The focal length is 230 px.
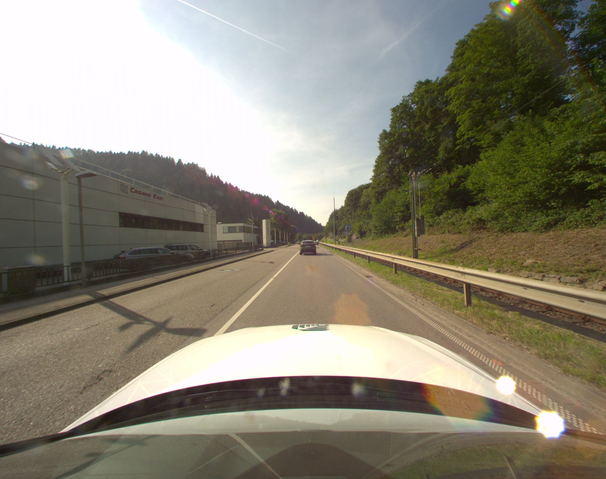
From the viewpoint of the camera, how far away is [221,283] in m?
8.28

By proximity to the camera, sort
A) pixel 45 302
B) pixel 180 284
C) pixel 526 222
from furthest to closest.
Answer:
pixel 526 222 → pixel 180 284 → pixel 45 302

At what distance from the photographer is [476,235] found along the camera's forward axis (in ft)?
62.0

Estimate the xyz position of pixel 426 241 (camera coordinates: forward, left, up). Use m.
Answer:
(24.77, -12.97, -0.33)

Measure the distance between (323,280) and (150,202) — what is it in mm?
22273

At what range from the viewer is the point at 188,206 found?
29324mm

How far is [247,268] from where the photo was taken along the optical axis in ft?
41.5

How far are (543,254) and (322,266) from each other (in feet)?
36.0

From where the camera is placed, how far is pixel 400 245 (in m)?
29.6

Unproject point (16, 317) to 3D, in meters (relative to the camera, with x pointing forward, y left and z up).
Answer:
(4.43, 5.68, -1.52)

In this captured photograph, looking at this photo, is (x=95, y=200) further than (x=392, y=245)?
No

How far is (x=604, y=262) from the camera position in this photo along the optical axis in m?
8.61

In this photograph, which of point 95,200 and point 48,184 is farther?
point 95,200

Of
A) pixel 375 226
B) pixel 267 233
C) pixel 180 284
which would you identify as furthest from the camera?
pixel 267 233

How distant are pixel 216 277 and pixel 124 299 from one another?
150 inches

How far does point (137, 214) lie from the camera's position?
20908 mm

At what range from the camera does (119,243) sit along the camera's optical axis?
18817 millimetres

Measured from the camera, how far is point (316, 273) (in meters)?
10.6

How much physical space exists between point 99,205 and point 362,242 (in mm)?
48313

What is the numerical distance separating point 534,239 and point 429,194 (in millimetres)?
15007

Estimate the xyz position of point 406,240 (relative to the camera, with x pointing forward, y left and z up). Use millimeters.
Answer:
(29548, -12988, -352)

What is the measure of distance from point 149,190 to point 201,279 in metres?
18.8

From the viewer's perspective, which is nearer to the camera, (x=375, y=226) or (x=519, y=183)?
(x=519, y=183)
